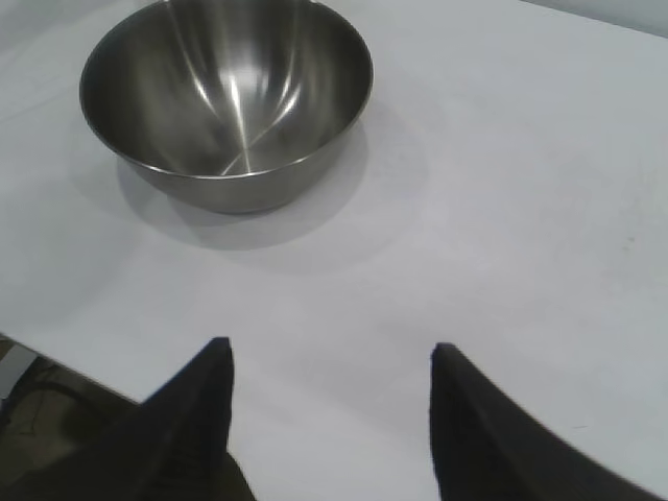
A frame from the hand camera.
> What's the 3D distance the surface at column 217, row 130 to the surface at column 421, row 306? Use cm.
17.3 cm
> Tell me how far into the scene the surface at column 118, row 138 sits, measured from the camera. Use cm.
29.1 cm
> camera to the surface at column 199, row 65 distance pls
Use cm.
34.6 cm
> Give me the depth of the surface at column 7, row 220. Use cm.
31.0 cm
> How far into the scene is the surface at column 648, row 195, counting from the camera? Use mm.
330 mm
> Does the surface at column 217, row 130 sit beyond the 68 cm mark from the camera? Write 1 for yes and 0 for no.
0
